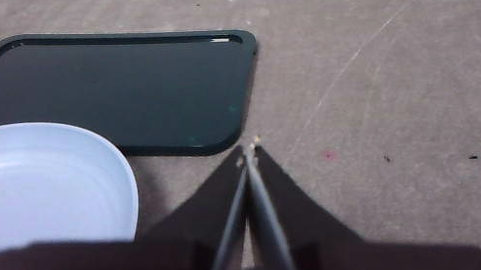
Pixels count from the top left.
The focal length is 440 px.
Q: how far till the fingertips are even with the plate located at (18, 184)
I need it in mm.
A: I'd say 149 millimeters.
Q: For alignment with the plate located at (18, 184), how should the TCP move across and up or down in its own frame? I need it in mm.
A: The gripper should go 157 millimeters to the left and 109 millimeters down.
